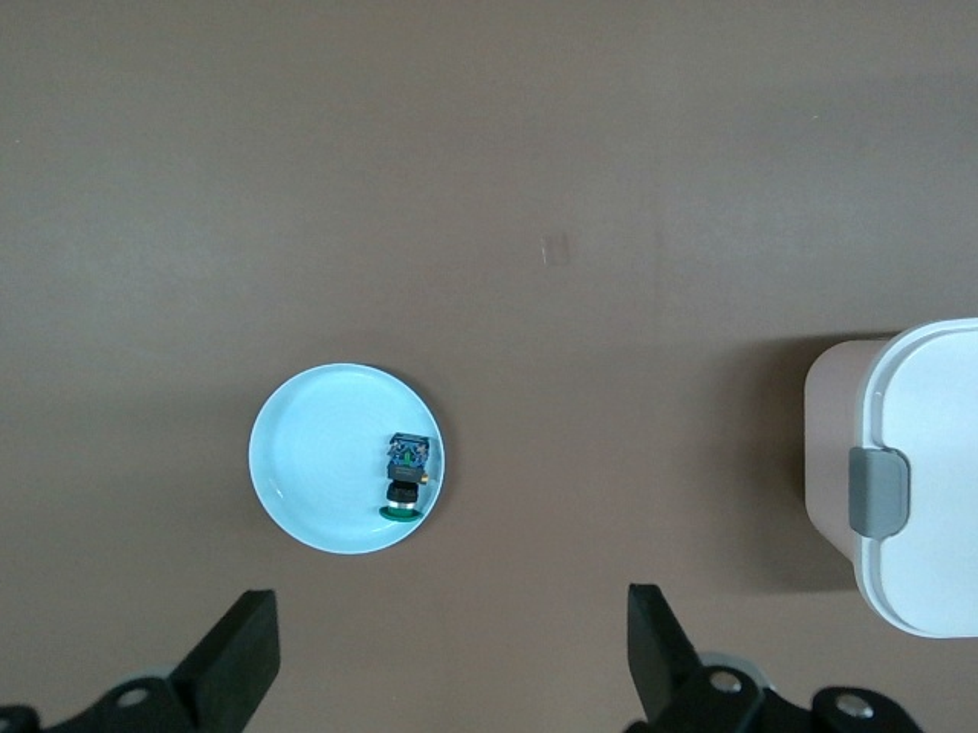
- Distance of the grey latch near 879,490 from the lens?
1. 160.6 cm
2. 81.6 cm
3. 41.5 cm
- 3
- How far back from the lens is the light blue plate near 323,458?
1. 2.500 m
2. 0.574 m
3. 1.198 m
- 2
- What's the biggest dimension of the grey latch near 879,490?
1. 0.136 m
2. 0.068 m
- 2
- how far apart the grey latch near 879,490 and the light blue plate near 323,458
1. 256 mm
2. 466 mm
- 2
